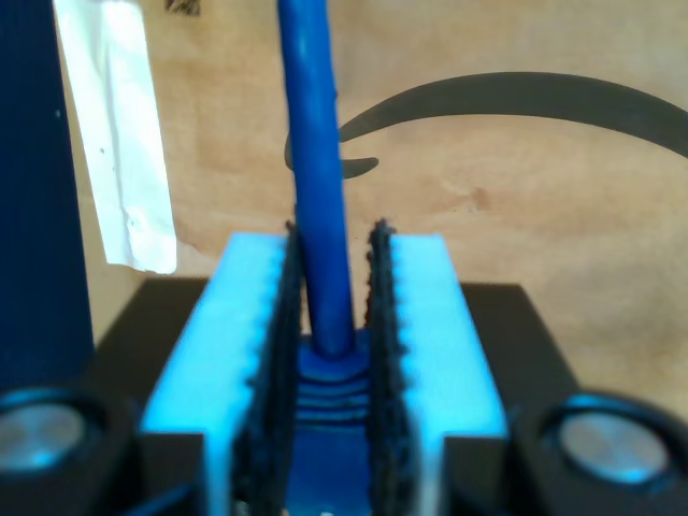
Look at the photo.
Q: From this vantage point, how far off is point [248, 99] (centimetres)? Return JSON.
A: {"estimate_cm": 35.7}
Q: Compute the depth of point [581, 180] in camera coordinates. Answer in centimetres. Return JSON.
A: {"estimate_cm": 36.7}
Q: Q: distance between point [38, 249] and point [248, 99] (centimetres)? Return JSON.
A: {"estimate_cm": 19.8}
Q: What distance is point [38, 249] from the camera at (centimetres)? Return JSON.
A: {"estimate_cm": 44.7}
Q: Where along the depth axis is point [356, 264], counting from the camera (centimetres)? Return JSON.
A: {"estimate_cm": 40.6}
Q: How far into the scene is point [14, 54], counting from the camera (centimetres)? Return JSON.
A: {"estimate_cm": 36.4}
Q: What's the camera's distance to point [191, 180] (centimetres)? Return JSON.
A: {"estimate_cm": 38.5}
